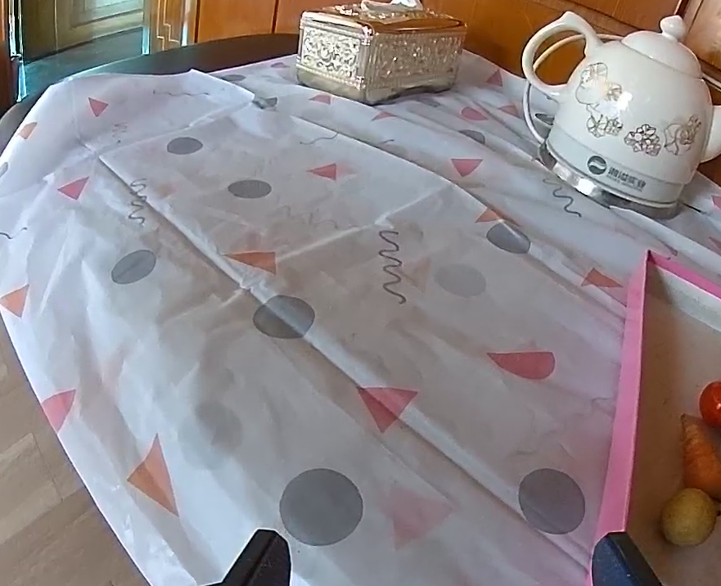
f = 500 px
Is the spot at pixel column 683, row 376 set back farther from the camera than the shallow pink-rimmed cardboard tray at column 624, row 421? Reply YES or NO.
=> YES
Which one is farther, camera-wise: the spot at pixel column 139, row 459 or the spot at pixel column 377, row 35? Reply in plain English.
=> Probably the spot at pixel column 377, row 35.
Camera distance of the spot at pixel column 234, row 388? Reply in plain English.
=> 20.8 cm from the camera.
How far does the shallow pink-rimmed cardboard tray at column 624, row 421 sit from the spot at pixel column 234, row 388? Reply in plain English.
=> Looks like 17.0 cm.
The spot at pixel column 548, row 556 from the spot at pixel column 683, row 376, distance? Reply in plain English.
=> Roughly 15.6 cm.
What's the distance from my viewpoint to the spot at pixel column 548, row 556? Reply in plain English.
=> That's 16.0 cm.
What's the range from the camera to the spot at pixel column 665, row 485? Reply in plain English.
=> 18.6 cm, roughly.
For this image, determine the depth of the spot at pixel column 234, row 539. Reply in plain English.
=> Its depth is about 16.7 cm.
